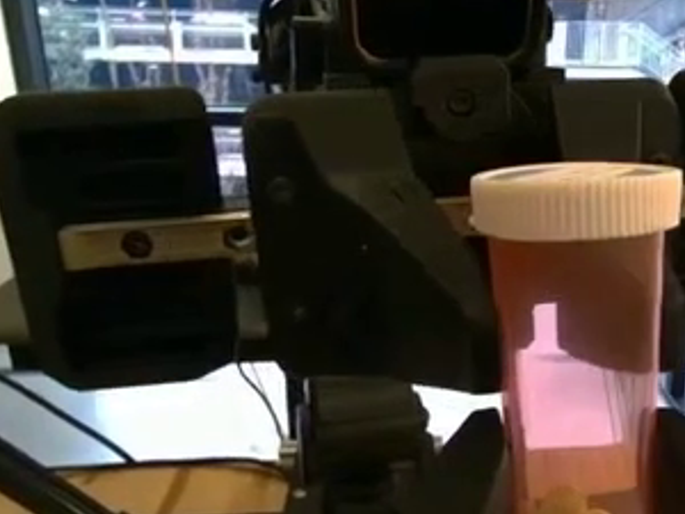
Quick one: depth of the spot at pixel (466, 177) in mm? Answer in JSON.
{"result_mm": 165}
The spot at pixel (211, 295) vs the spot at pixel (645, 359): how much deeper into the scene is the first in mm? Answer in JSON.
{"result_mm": 83}
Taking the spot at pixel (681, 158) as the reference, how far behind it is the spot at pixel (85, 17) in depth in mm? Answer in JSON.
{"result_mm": 3364}
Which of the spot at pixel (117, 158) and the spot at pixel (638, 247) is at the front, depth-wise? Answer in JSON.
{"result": "spot at pixel (638, 247)"}
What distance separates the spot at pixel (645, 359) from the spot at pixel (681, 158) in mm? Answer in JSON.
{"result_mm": 103}
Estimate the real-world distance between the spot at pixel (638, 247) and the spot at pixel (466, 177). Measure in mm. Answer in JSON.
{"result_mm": 84}
